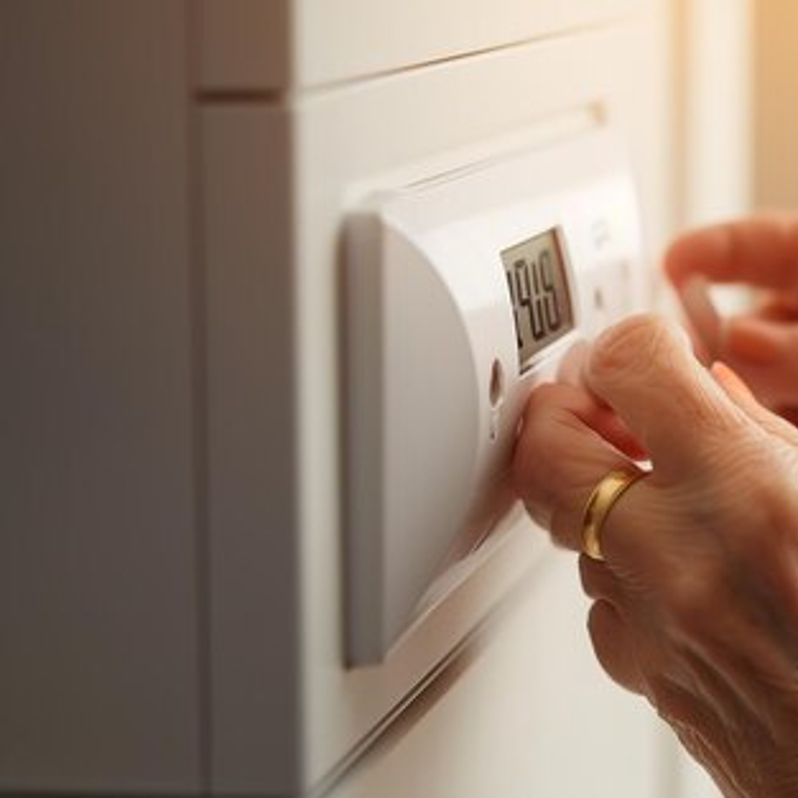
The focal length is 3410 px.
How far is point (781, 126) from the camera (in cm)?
235.5
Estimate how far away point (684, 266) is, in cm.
103.6
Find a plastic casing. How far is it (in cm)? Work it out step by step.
Position in the image: (462, 363)
Edge pixels: (350, 659), (544, 149)
Span in the image = sqrt((544 - 350)^2 + (659 - 149)^2) = 546 px
True span: about 13.0 cm
Depth = focal length * true span / span in the image = 3410 * 13.0 / 546 = 81.2 cm
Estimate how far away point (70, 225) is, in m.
0.750
